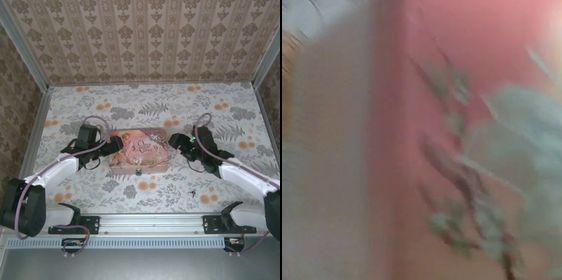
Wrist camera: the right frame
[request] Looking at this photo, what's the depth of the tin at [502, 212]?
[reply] About 9.5cm.
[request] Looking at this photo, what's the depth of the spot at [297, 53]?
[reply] About 16.3cm.
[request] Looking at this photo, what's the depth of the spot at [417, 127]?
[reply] About 9.1cm.
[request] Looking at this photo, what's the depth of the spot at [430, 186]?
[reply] About 8.9cm.
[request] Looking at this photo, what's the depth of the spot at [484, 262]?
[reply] About 9.2cm.
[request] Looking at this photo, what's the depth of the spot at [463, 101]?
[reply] About 9.3cm.
